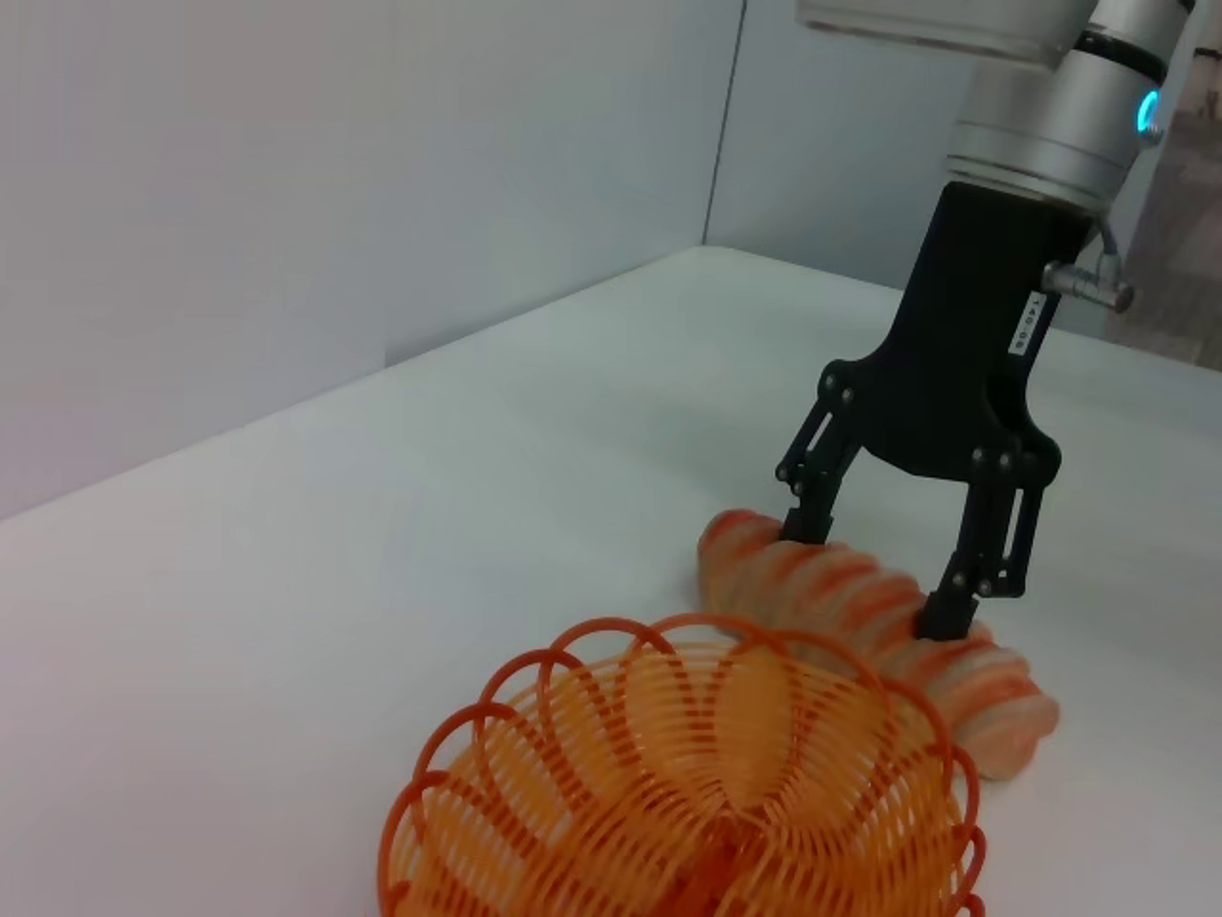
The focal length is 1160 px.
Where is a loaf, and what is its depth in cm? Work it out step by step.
Location: (858, 618)
Edge pixels: (705, 532), (1046, 736)
Size in pixels = sqrt((1046 - 705)^2 + (736 - 532)^2) = 397 px
Real size: about 13.0 cm
Distance from the camera = focal length * real size / size in pixels = 1160 * 13.0 / 397 = 38.0 cm
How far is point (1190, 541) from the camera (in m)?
0.521
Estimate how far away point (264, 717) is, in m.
0.355
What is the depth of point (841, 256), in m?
0.877
